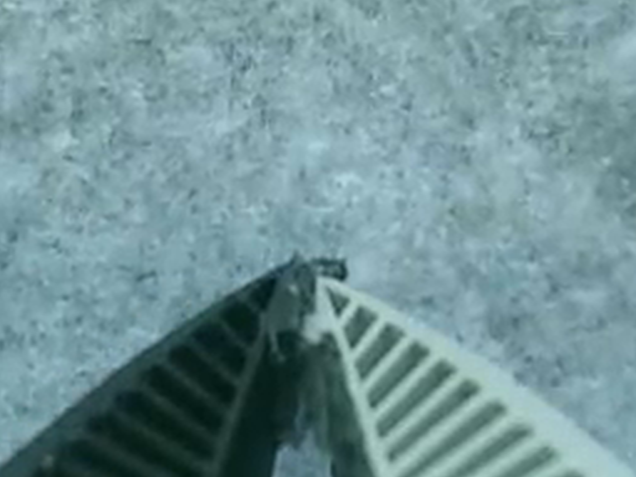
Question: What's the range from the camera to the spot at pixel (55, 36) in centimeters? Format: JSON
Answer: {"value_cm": 14.4}

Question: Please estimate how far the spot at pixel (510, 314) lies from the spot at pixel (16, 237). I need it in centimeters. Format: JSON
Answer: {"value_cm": 6.3}

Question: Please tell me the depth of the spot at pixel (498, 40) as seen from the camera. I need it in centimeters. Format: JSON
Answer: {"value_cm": 13.8}

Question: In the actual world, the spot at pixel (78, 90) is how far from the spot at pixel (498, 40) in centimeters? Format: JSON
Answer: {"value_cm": 5.4}

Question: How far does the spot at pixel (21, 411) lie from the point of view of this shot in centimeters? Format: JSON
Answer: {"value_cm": 14.4}

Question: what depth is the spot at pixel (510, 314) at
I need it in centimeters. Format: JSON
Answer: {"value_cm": 13.8}

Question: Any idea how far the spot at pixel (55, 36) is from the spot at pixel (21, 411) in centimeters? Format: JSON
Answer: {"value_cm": 4.7}

